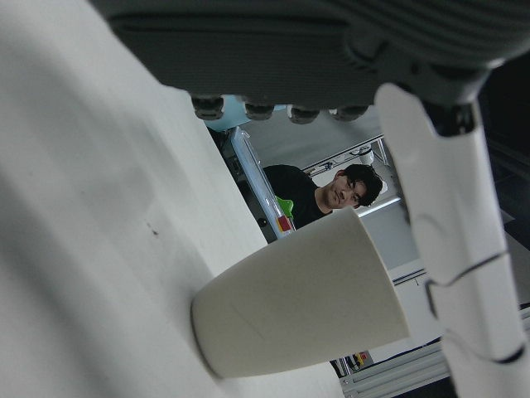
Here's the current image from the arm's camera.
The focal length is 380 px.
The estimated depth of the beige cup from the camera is 7.3 inches.
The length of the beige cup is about 4.2 inches.
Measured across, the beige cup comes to 2.6 inches.
